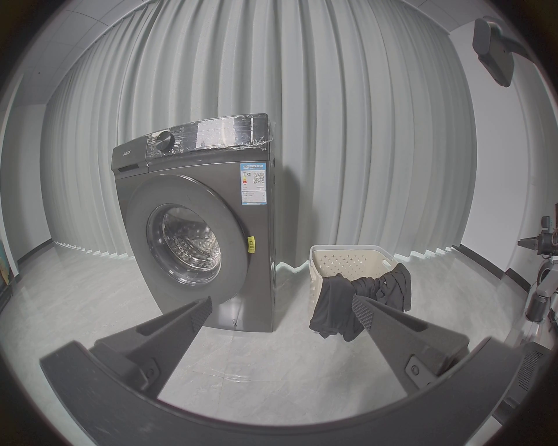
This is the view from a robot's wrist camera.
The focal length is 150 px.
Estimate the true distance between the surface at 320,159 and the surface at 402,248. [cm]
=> approximately 106.5 centimeters
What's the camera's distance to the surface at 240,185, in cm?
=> approximately 38.0 centimeters
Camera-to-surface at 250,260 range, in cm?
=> approximately 45.5 centimeters
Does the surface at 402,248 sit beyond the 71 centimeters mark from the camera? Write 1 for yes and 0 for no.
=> 1
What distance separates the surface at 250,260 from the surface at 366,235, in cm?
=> approximately 95.8 centimeters
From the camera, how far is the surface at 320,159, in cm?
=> approximately 89.7 centimeters
